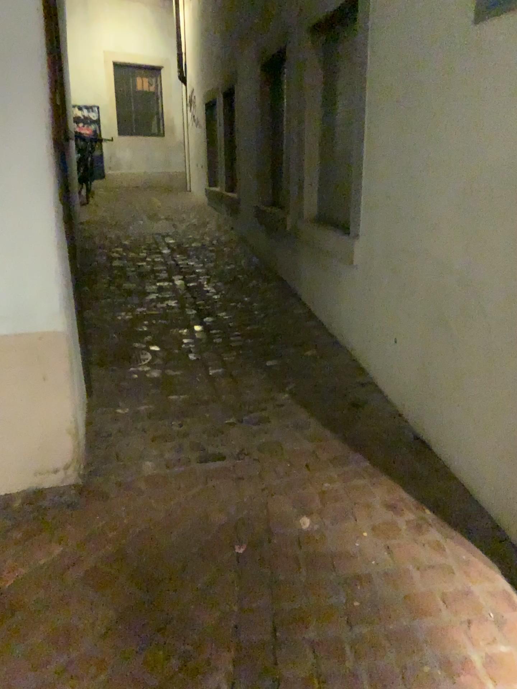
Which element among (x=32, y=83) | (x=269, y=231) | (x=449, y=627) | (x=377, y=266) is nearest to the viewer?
(x=449, y=627)

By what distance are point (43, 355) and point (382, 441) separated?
138 cm

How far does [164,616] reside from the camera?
5.10 feet

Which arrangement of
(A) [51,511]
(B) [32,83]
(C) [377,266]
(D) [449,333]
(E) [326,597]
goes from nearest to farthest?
(E) [326,597]
(B) [32,83]
(A) [51,511]
(D) [449,333]
(C) [377,266]

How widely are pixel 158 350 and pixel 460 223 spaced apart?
1.89 meters

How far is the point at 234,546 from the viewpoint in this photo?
1829 mm

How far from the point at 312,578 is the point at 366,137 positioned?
2030mm

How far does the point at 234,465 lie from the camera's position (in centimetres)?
226

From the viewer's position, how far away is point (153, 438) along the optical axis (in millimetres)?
2402

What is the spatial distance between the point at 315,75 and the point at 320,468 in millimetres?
2524

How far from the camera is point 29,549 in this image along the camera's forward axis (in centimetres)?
174

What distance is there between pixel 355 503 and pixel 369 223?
4.65 ft

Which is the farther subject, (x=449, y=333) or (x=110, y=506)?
(x=449, y=333)

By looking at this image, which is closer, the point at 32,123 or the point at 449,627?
the point at 449,627

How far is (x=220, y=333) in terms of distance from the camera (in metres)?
3.56

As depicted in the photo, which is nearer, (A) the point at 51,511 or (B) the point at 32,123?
(B) the point at 32,123

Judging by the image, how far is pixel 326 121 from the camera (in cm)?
340

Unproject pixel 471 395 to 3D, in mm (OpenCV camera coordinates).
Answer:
(745, 205, 1996)

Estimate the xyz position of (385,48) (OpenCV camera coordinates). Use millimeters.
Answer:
(552, -1249, 2479)

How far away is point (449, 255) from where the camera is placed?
2.07 meters

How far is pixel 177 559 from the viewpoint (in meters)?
1.75

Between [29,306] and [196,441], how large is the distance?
0.89m

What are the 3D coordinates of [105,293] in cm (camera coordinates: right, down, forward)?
(-114, -33, 428)
